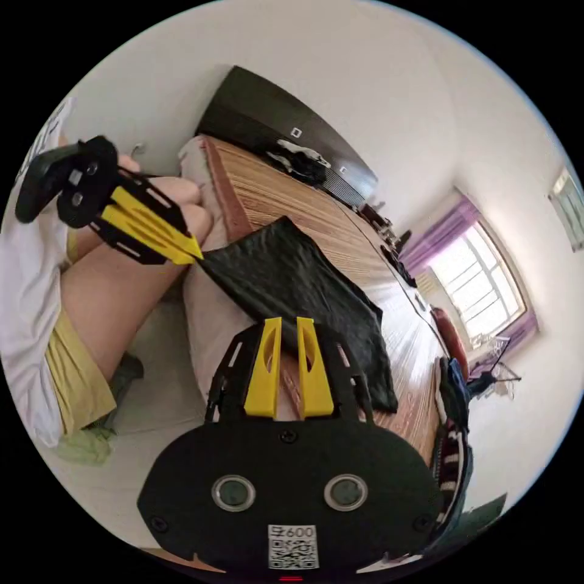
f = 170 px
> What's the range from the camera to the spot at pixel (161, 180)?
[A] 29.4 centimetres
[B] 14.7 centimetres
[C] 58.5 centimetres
A
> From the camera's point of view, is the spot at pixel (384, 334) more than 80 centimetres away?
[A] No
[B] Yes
A
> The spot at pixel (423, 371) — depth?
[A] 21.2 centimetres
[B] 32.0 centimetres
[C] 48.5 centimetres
C
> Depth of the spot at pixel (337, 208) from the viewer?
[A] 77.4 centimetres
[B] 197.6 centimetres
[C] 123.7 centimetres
C
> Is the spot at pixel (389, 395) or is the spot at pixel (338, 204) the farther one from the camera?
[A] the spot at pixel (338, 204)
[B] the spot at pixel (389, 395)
A
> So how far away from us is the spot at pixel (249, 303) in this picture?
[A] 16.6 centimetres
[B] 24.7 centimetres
B
